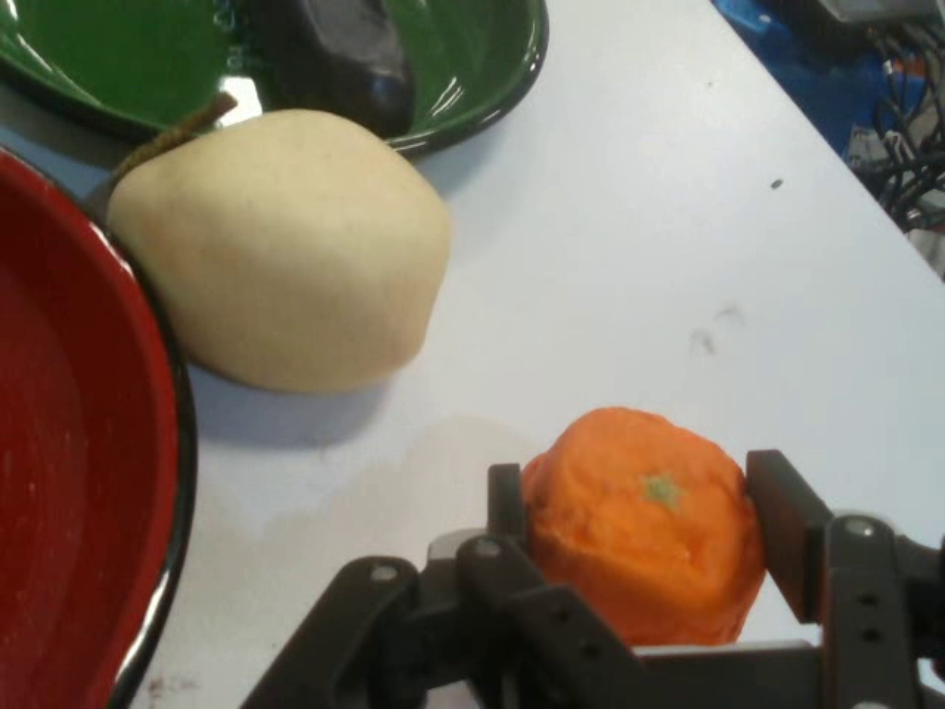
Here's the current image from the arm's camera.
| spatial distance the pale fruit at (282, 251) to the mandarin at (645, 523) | 4 in |
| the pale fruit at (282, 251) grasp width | 3 in |
